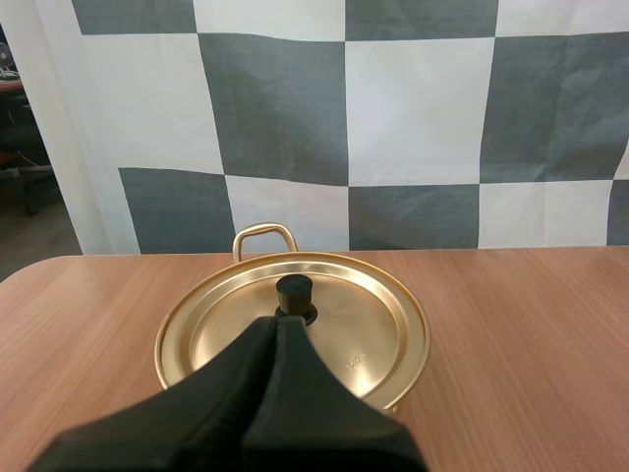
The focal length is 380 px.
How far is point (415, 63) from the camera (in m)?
0.41
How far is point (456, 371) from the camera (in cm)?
29.7
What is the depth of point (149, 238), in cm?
56.1
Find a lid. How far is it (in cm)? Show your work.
Position in the image: (363, 324)
Endpoints: (180, 301), (428, 329)
Span in pixels = √((428 - 180)² + (329 - 301)²) = 250 px
Actual span ≈ 16.6 cm
Depth = focal length × actual span / span in pixels = 380 × 16.6 / 250 = 25.2 cm
